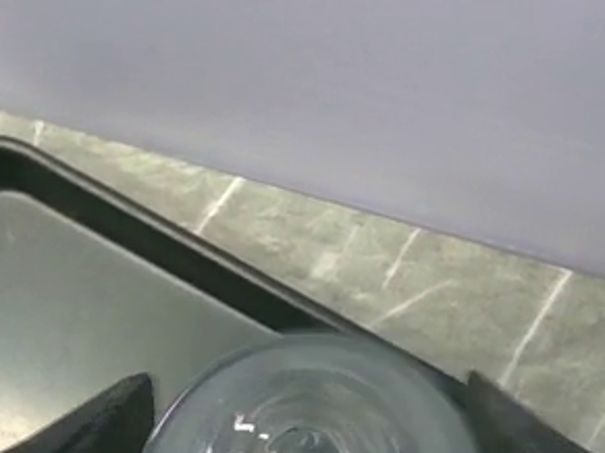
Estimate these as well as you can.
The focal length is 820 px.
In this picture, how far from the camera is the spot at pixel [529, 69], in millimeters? about 238 mm
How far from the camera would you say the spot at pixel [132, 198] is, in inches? about 14.2 in
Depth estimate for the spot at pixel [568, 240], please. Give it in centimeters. about 33.6 cm
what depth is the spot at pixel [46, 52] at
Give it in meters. about 0.315 m
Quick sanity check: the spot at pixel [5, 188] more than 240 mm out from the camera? yes
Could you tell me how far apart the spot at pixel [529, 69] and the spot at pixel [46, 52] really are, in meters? about 0.179 m
